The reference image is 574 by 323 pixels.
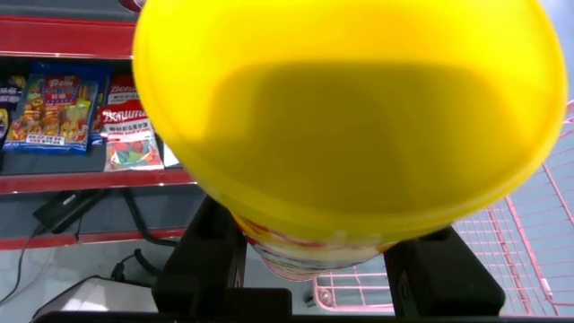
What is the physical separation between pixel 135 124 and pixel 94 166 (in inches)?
5.21

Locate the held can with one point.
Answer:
(349, 107)

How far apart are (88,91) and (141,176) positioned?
0.250m

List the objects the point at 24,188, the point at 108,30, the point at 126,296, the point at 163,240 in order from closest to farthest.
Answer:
the point at 108,30, the point at 24,188, the point at 126,296, the point at 163,240

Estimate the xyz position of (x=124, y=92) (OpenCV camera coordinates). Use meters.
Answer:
(-0.406, -0.178, 0.736)

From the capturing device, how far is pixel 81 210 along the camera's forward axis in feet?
3.244

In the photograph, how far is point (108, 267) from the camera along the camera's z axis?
100.7 centimetres

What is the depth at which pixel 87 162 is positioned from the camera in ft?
2.200

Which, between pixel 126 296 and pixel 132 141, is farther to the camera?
pixel 126 296

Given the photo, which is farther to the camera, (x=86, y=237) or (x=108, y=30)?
(x=86, y=237)

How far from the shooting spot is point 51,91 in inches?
27.24

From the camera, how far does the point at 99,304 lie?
0.829 m

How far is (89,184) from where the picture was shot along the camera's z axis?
686 millimetres

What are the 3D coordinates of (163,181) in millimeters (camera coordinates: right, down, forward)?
(-293, 44, 705)

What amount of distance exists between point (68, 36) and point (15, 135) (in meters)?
0.492

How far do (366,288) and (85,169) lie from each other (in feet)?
3.081

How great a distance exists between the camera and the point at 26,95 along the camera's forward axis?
2.236 feet

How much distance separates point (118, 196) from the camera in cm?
103.7
